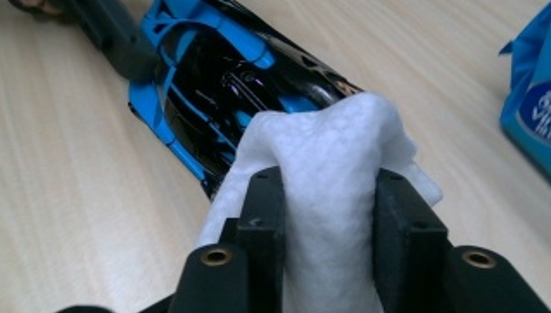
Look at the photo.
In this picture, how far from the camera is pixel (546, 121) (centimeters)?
14.7

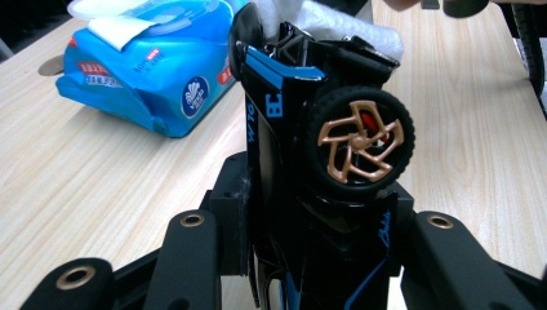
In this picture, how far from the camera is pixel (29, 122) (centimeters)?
28.1

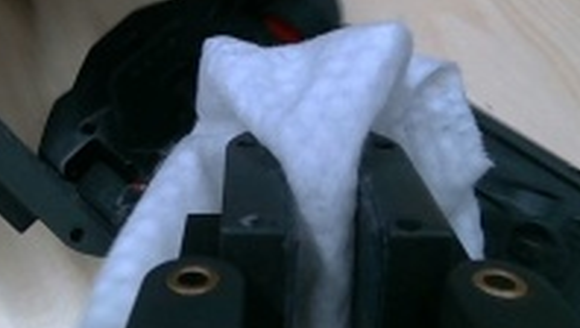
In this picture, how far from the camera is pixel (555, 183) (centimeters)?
10.1

